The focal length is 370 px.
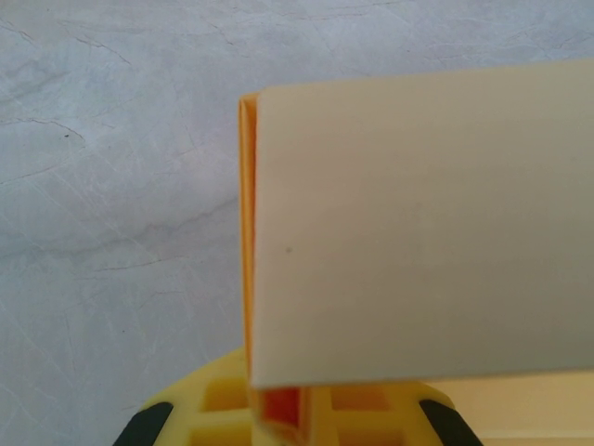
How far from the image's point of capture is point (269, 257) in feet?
0.184

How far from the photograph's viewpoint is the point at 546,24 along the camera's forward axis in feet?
0.597

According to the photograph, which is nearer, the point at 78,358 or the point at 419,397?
the point at 419,397

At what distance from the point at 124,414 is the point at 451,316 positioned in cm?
13.7

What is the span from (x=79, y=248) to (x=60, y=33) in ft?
0.521

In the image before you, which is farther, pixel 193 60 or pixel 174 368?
pixel 193 60

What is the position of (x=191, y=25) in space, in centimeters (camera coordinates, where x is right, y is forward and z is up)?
(-6.1, 22.0, 12.1)

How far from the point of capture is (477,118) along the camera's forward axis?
0.203ft

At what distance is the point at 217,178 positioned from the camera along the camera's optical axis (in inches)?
6.85

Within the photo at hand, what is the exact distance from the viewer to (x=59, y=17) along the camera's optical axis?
0.242 meters

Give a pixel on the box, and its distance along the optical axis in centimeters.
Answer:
[418, 223], 5.5 centimeters

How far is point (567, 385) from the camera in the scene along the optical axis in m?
0.121

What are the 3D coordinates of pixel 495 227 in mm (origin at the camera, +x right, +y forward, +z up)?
(30, 54, 0)

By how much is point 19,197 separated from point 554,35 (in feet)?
0.928

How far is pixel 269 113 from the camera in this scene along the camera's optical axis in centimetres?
6.6

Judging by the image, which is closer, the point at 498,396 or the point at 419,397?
the point at 419,397

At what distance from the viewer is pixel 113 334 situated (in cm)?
15.1

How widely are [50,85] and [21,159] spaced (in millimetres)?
52
